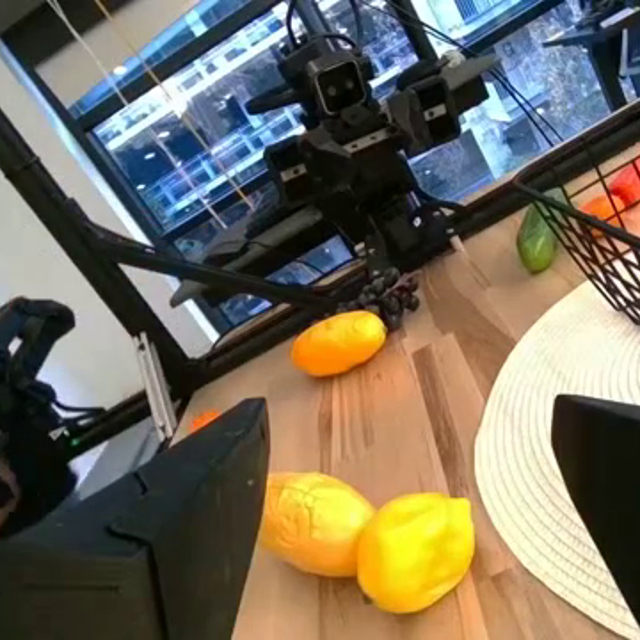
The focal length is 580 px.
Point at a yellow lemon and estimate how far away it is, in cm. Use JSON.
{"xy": [317, 512], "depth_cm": 33.5}
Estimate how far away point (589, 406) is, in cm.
9.3
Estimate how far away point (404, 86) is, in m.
0.57
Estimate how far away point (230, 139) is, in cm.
355.0
